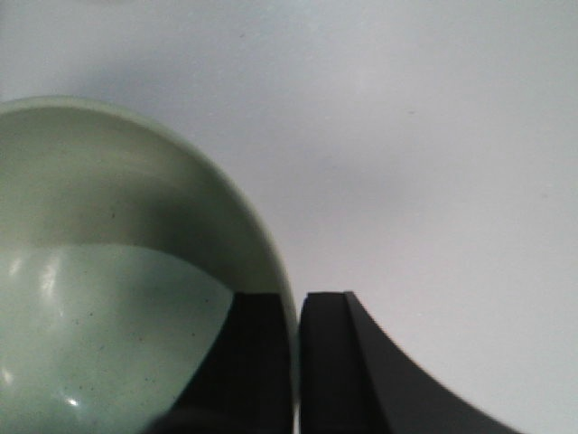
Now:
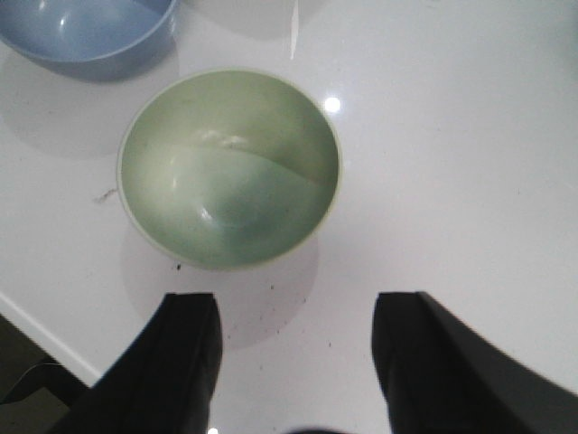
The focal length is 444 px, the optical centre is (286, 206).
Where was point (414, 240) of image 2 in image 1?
[393, 303]
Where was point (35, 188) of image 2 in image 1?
out of view
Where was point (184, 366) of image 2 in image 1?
on the gripper
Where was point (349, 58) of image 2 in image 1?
[259, 13]
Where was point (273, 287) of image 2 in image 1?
hidden
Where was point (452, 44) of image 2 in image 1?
out of view
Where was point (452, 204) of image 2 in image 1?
[445, 237]
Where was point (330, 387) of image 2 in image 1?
out of view
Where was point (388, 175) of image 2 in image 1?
[344, 208]
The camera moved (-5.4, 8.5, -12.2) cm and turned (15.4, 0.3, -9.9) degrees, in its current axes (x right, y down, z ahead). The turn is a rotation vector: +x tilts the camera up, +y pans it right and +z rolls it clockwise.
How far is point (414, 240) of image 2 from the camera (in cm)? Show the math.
In image 1: (393, 303)
Lens distortion: small
With the camera's turn undone = (393, 303) rotated by (-15.4, -0.3, 9.9) degrees = (371, 458)
Parallax in y = 458 − 240 = 218 px
Pixels from centre = 458 − 206 = 252 px
Depth = (focal length × move down − pixels from centre × move ahead) / parallax = (444 × 8.5 − 252 × (-12.2)) / 218 = (3774 − (-3074.4)) / 218 = 6848.4 / 218 = 31.4 cm
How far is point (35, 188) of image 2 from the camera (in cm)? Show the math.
In image 1: out of view, so can't triangulate
Depth ≈ 31.5 cm
